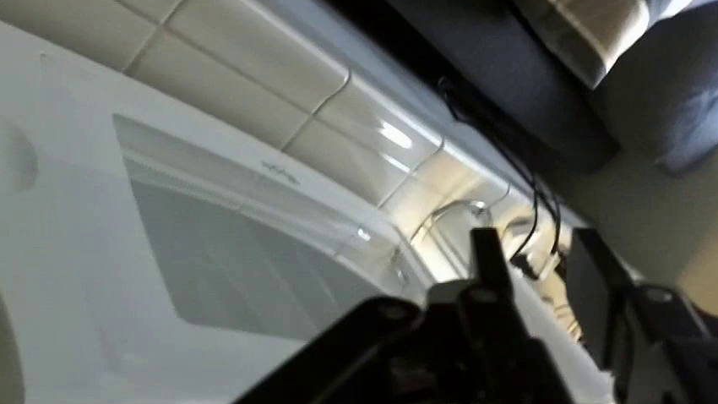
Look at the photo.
Query: Which has the larger depth value, the door at [71, 237] or the point at [406, 144]?
Result: The point at [406, 144] is further.
Query: Which has the larger depth value, the point at [505, 74] or the point at [76, 17]?
Result: The point at [505, 74] is further.
Query: Which has the larger depth value, the point at [320, 20] or the point at [414, 71]?
Result: The point at [414, 71] is further.
Query: Which has the larger depth value, the point at [499, 325] or the point at [259, 117]?
Result: The point at [259, 117] is further.
Query: Distance, the point at [499, 325] to the door at [71, 237], in millimetres?
Result: Roughly 230 millimeters in a straight line.
